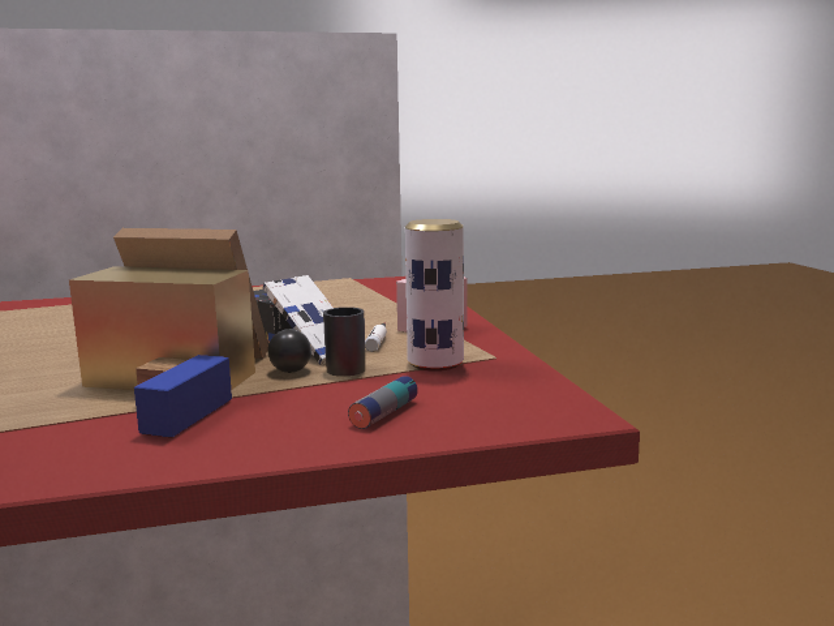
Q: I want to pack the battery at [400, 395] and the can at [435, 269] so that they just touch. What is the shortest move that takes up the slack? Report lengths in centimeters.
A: around 6.9 centimetres
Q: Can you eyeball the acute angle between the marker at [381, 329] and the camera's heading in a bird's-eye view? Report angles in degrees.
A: around 7°
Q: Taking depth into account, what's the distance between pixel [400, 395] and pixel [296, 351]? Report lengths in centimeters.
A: around 12.9 centimetres
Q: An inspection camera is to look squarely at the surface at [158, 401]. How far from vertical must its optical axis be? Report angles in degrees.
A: around 90°
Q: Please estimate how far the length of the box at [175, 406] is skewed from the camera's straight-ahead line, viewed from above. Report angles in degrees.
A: around 18°
